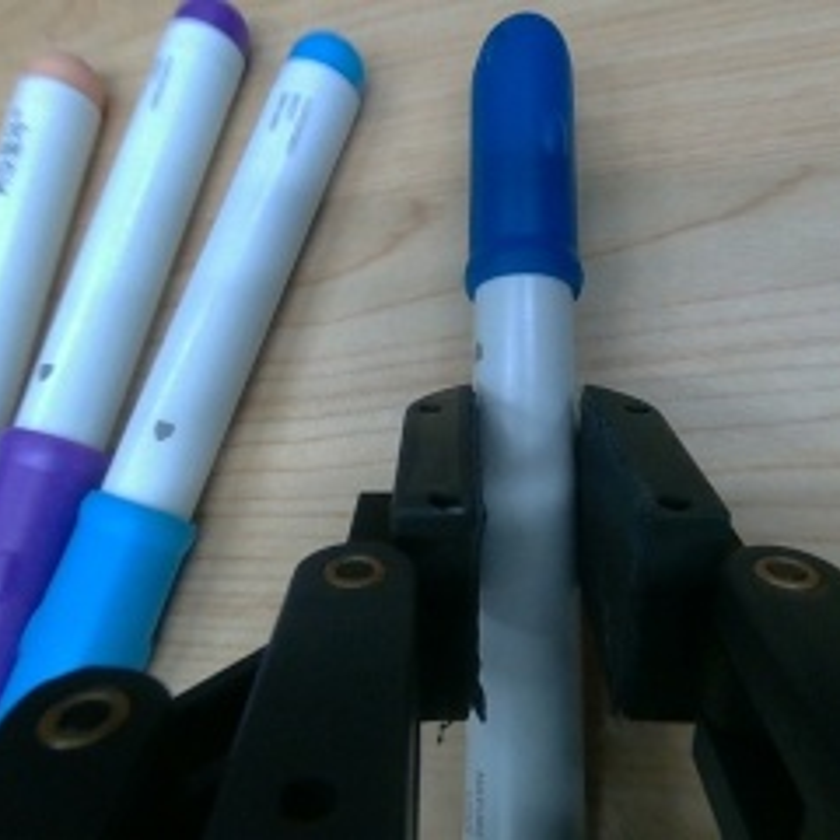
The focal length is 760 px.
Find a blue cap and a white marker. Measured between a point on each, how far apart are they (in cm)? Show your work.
Blue cap: pixel (519, 78), depth ≈ 10.3 cm
White marker: pixel (92, 624), depth ≈ 11.1 cm
Gap in the image plane ≈ 9.8 cm
Depth gap = 11.1 − 10.3 = 0.8 cm
Total distance = √(gap in the image plane² + depth gap²) = √(9.8² + 0.8²) = 9.8 cm
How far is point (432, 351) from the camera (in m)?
0.129
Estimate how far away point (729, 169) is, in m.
0.128
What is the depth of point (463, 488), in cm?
7.7
